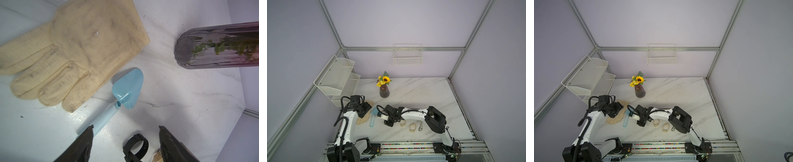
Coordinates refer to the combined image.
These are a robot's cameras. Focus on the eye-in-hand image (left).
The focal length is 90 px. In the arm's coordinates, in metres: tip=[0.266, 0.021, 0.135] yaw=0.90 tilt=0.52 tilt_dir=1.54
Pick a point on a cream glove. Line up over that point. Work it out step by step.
Cream glove: pixel (78, 46)
Going straight down, the gripper lands at: (105, 95)
Gap right in the image ≈ -0.045 m
Gap up in the image ≈ 0.093 m
Image right, in the arm's axes = (cos(yaw), sin(yaw)) = (cos(0.90), sin(0.90)) = (0.622, 0.783)
Image up, in the arm's axes = (-sin(yaw), cos(yaw)) = (-0.783, 0.622)
Move = gap right × image right + gap up × image up = -0.045 × (0.622, 0.783) + 0.093 × (-0.783, 0.622) = (-0.101, 0.023) m
Target = tip + move = (0.266, 0.021) + (-0.101, 0.023) = (0.165, 0.044) m
Distance to move = √((-0.101)² + 0.023²) = 0.104 m
Already lined up (within 0.02 m)? 0.104 ≥ 0.02, so no
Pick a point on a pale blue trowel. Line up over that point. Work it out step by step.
Pale blue trowel: pixel (126, 89)
Going straight down, the gripper lands at: (105, 95)
Gap right in the image ≈ 0.039 m
Gap up in the image ≈ 0.015 m
Image right, in the arm's axes = (cos(yaw), sin(yaw)) = (cos(0.90), sin(0.90)) = (0.622, 0.783)
Image up, in the arm's axes = (-sin(yaw), cos(yaw)) = (-0.783, 0.622)
Move = gap right × image right + gap up × image up = 0.039 × (0.622, 0.783) + 0.015 × (-0.783, 0.622) = (0.013, 0.040) m
Target = tip + move = (0.266, 0.021) + (0.013, 0.040) = (0.279, 0.061) m
Distance to move = √(0.013² + 0.040²) = 0.042 m
Already lined up (within 0.02 m)? 0.042 ≥ 0.02, so no
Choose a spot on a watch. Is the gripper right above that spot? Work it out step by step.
Watch: pixel (138, 145)
Going straight down, the gripper lands at: (105, 95)
Gap right in the image ≈ 0.093 m
Gap up in the image ≈ -0.160 m
Image right, in the arm's axes = (cos(yaw), sin(yaw)) = (cos(0.90), sin(0.90)) = (0.622, 0.783)
Image up, in the arm's axes = (-sin(yaw), cos(yaw)) = (-0.783, 0.622)
Move = gap right × image right + gap up × image up = 0.093 × (0.622, 0.783) + (-0.160) × (-0.783, 0.622) = (0.183, -0.027) m
Target = tip + move = (0.266, 0.021) + (0.183, -0.027) = (0.449, -0.006) m
Distance to move = √(0.183² + (-0.027)²) = 0.185 m
Lined up (within 0.02 m)? 0.185 ≥ 0.02, so no
